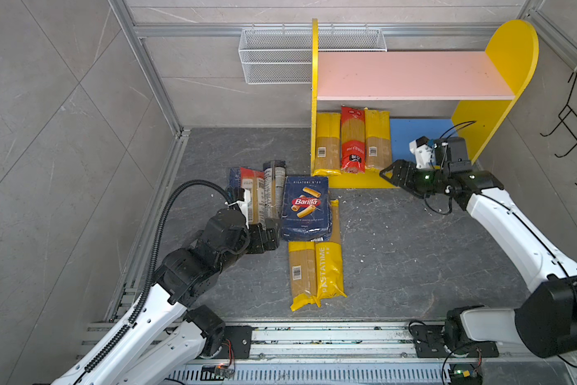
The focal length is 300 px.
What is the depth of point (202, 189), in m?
1.050
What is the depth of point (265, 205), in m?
0.969
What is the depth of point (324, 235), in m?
0.870
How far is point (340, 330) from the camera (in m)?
0.779
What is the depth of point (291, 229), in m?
0.843
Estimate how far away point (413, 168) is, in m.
0.731
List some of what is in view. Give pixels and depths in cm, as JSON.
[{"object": "yellow spaghetti pack top", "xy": [328, 126], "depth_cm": 100.0}, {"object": "aluminium base rail", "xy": [235, 352], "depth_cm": 73.3}]
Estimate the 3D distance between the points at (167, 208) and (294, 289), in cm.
45.0
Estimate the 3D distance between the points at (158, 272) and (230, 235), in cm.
12.5
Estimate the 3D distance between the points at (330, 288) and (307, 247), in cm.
13.1
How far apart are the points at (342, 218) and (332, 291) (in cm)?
23.1
